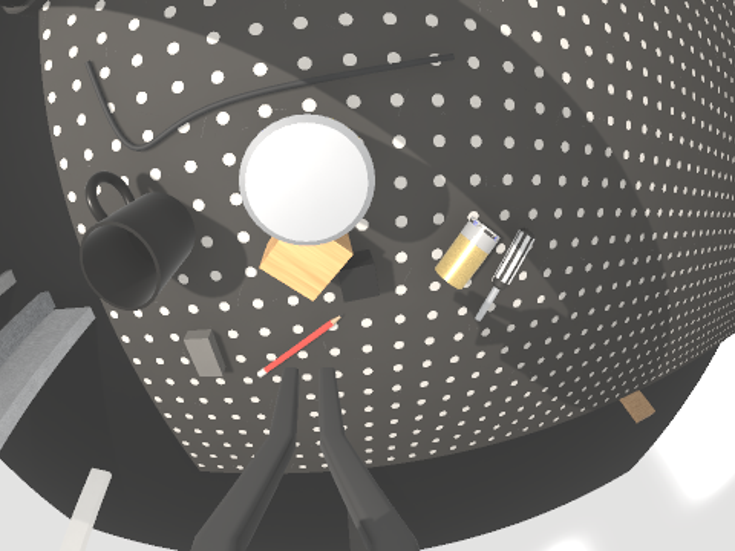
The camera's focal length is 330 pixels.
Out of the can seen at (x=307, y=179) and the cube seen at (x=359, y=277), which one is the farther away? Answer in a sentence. Of the can seen at (x=307, y=179) and the cube seen at (x=359, y=277), the one farther from the camera is the cube.
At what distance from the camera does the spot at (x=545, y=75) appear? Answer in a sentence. Measured from the camera, the spot at (x=545, y=75) is 9.6 in away.
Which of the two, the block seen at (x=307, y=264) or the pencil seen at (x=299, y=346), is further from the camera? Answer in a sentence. Of the block seen at (x=307, y=264) and the pencil seen at (x=299, y=346), the camera is farther from the pencil.
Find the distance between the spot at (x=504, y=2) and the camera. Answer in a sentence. The camera is separated from the spot at (x=504, y=2) by 8.2 in.
